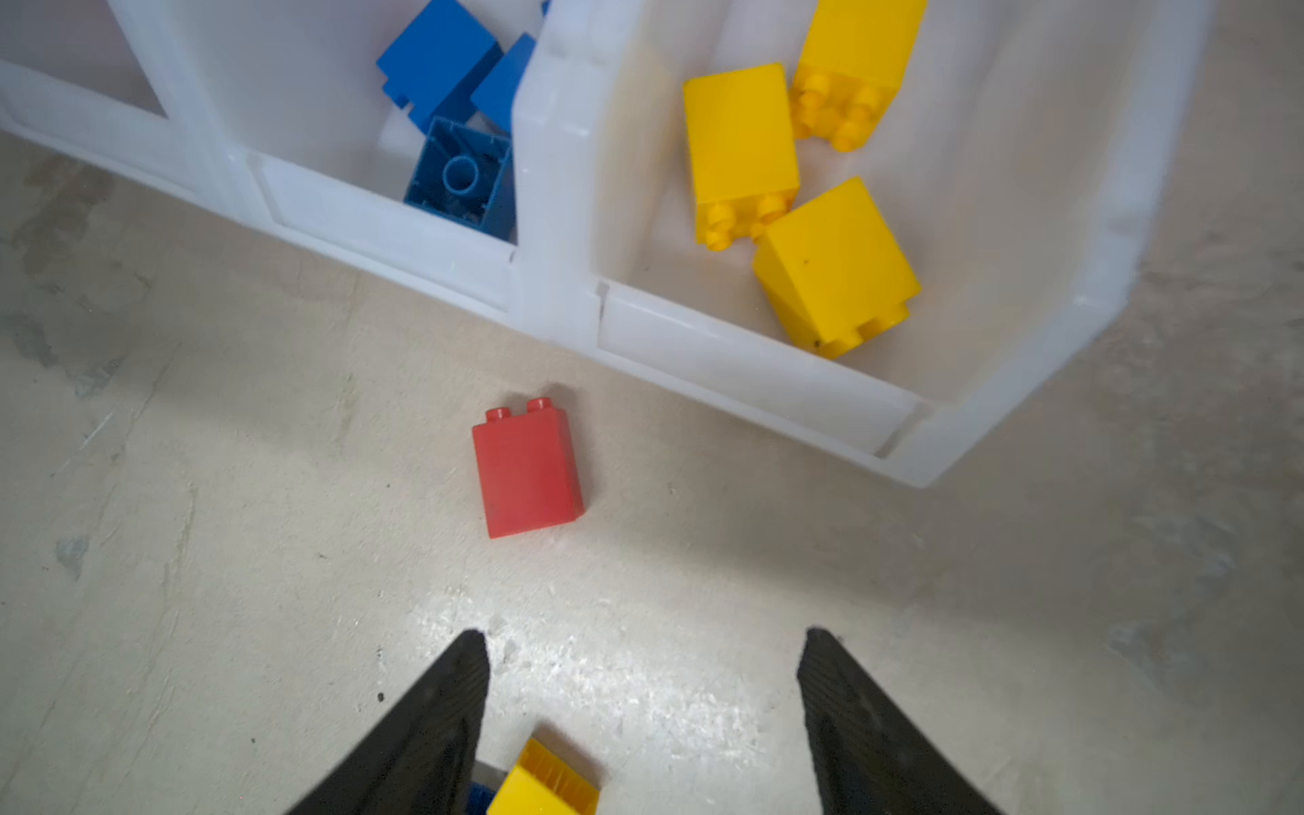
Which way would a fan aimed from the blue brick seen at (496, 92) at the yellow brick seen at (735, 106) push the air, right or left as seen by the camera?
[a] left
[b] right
b
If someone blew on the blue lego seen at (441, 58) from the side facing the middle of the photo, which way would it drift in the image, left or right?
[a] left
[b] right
a
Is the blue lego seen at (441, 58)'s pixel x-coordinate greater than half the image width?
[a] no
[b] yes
a
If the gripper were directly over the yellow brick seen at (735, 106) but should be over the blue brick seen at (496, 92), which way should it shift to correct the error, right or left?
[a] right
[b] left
b
